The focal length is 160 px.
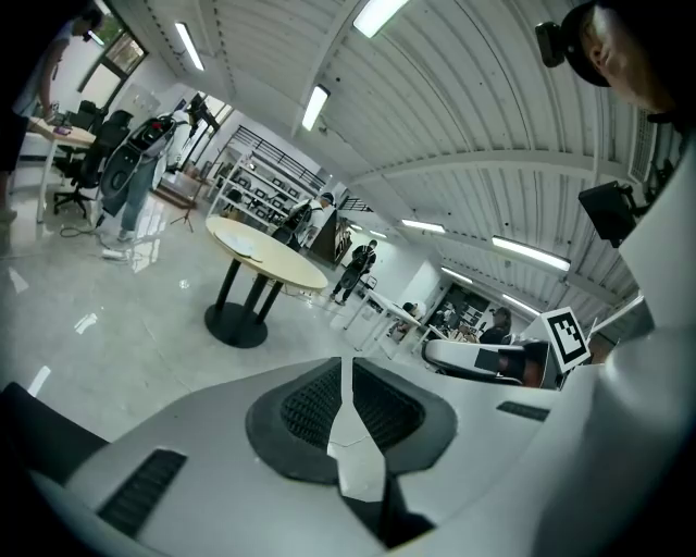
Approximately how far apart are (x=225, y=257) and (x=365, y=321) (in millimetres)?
3032

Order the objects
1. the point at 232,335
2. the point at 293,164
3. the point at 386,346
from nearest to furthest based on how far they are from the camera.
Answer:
1. the point at 232,335
2. the point at 386,346
3. the point at 293,164

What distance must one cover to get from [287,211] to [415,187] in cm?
301.4

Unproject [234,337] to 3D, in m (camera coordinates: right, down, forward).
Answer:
(-0.930, 0.492, 1.117)

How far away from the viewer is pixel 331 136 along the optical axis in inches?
112.34

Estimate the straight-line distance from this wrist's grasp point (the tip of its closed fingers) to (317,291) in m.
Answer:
0.96

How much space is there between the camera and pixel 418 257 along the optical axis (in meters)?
5.44

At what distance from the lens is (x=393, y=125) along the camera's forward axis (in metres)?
1.80

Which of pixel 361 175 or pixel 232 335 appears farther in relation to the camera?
pixel 361 175

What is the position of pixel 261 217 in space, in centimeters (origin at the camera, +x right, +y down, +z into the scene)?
(-215.2, -145.3, 358.7)

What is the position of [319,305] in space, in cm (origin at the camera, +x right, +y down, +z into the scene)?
(-56.0, 51.5, 291.2)

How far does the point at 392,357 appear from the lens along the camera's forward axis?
2570mm

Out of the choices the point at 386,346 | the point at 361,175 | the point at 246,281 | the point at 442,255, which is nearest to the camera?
the point at 246,281

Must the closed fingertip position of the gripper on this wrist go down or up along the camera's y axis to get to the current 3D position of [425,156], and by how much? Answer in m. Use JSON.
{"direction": "up", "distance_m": 1.878}

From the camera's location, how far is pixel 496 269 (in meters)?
3.46

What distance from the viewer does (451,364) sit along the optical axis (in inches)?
5.80

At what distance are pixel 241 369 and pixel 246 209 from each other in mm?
3556

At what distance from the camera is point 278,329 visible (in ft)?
5.32

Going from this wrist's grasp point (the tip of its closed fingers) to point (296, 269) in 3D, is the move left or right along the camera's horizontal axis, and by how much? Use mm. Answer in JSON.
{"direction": "left", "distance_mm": 390}

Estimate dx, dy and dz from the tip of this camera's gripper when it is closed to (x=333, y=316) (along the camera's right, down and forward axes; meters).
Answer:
(-0.306, 0.644, 2.741)

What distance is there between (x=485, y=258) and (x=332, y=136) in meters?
4.60

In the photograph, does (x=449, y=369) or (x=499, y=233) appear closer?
(x=449, y=369)

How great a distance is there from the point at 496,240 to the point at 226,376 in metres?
3.54

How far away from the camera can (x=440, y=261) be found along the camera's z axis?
216.02 inches

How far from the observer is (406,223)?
12.735ft

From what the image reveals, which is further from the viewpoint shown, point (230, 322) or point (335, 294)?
point (335, 294)

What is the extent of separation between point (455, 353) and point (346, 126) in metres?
3.52
